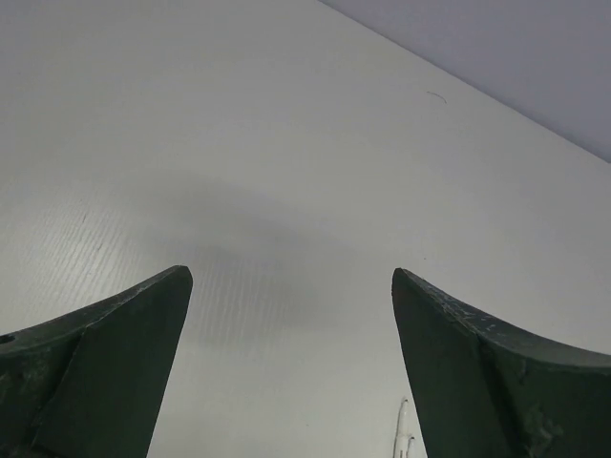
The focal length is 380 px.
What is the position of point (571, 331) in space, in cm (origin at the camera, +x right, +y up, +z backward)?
(33.6, -12.6, -46.6)

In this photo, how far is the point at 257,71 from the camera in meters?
0.407

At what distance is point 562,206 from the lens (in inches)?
22.36

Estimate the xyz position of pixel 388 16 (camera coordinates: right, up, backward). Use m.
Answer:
(0.116, 0.300, -0.516)

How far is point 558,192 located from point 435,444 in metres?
0.610

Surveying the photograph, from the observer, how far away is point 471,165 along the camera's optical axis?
1.670 ft

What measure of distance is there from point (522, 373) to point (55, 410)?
3.35 inches

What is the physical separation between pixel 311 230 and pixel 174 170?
13.5 centimetres

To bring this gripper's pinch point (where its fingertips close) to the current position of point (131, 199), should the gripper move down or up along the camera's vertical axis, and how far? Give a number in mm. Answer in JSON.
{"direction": "up", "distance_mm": 44}

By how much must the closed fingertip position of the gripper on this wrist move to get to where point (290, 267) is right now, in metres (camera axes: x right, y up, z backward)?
(-0.013, -0.013, -0.184)

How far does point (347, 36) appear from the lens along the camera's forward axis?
0.500 metres

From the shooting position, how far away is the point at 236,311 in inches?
11.72

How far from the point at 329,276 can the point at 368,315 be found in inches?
2.02

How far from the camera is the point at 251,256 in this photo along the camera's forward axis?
0.321 metres

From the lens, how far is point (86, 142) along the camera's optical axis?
0.978ft

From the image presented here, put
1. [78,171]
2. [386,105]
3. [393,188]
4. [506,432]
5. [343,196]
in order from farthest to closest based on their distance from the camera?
[386,105] → [393,188] → [343,196] → [78,171] → [506,432]

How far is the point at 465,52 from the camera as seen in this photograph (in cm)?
54.7

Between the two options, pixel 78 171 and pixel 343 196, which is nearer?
pixel 78 171

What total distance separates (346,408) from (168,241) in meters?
0.198

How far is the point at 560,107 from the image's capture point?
60.9 cm

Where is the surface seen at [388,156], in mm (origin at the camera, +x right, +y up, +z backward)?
(99, 89, -444)

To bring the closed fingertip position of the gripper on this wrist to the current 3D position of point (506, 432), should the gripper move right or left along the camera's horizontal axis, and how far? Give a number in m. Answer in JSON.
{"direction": "right", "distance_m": 0.036}

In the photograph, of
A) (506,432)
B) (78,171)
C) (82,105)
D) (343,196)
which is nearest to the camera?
(506,432)

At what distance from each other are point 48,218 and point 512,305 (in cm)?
47.3

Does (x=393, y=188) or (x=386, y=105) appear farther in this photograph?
(x=386, y=105)

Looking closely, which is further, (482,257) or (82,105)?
(482,257)

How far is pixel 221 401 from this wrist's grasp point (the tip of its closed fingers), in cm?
16.9
